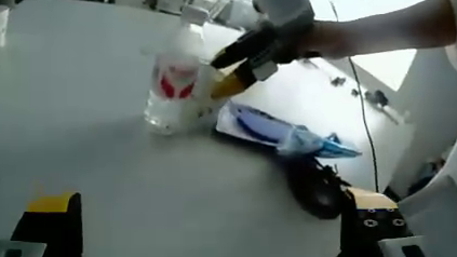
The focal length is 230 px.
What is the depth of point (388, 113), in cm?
116.7
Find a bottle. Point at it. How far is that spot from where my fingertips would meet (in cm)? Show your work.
Where the fingertips would meet: pixel (201, 186), depth: about 12.4 cm
Bottle: pixel (176, 66), depth: about 26.8 cm
Ahead = object depth - fingertip depth = 26.8 - 12.4 = 14.4 cm
Right of the fingertips: about -3.2 cm
Down from the fingertips: about -8.8 cm
Distance = sqrt(ahead^2 + right^2 + down^2) = sqrt(14.4^2 + (-3.2)^2 + (-8.8)^2) = 17.2 cm
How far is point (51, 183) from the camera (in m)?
0.185
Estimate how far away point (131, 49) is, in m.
0.562
